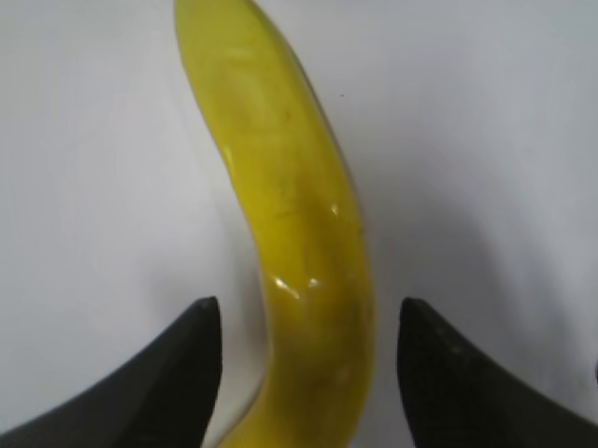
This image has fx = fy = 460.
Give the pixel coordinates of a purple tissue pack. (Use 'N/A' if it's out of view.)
N/A
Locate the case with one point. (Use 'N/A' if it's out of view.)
N/A
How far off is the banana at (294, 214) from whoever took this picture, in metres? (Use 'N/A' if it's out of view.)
Close to 0.128 metres.
